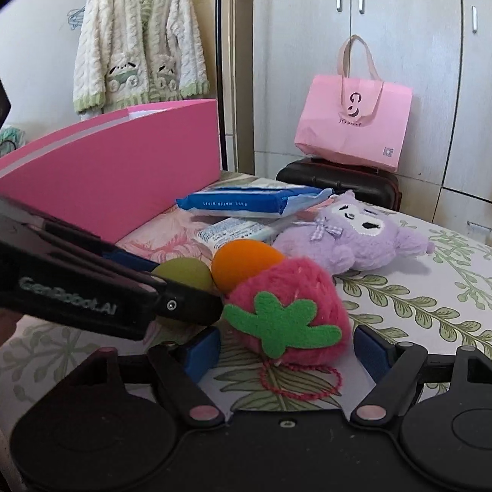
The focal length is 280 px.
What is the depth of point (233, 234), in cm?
21.0
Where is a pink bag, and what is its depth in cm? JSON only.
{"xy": [353, 120], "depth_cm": 71.3}
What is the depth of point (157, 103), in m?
0.336
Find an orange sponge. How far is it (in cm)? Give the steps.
Position in the image: (239, 261)
Edges: (212, 277), (267, 244)
Apparent size = sqrt((267 - 212)**2 + (277 - 244)**2) = 64 px
Actual size ~ 3.9 cm
Depth = focal length * actual size / apparent size = 280 * 3.9 / 64 = 17.1 cm
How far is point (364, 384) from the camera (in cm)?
13.5
